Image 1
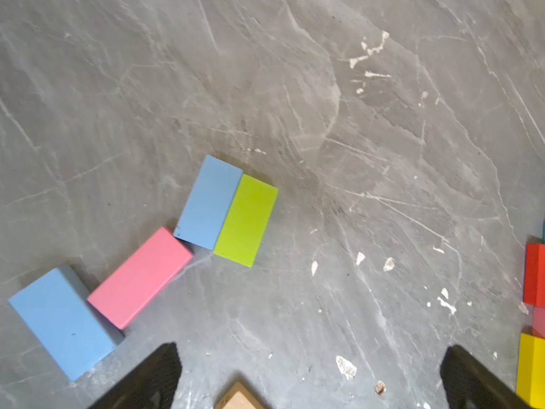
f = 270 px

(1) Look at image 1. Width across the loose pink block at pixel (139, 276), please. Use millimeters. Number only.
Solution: 29
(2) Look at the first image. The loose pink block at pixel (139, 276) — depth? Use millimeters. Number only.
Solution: 181
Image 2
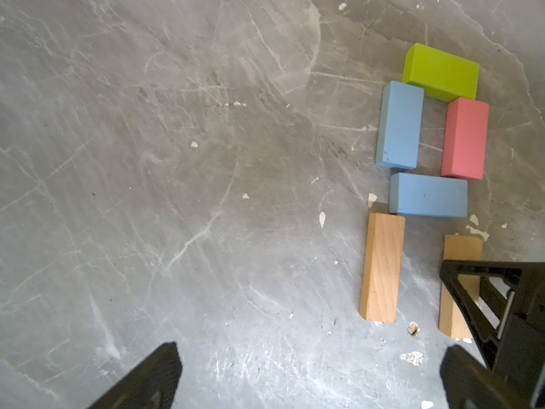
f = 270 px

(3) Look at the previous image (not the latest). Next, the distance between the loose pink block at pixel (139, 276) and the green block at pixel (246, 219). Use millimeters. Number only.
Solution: 79
